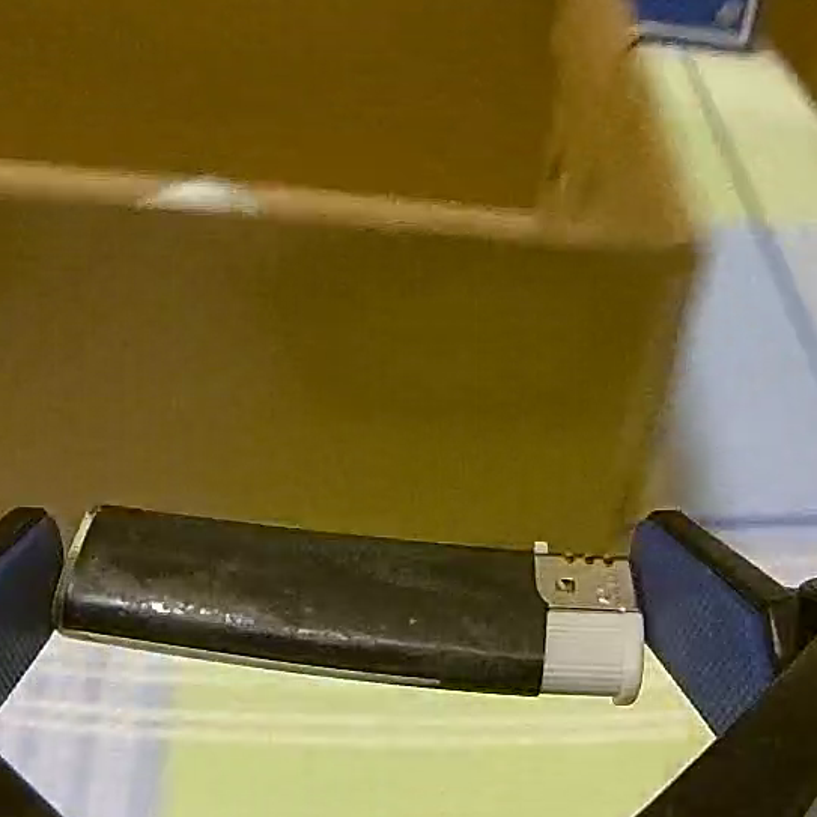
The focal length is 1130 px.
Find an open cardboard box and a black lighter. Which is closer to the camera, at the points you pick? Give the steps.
Open cardboard box: at (51, 333), depth ~ 23.7 cm
Black lighter: at (351, 602), depth ~ 11.8 cm
Depths: 11.8 < 23.7
Answer: black lighter
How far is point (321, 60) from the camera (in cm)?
42.4
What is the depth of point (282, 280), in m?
0.224
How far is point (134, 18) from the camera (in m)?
0.418
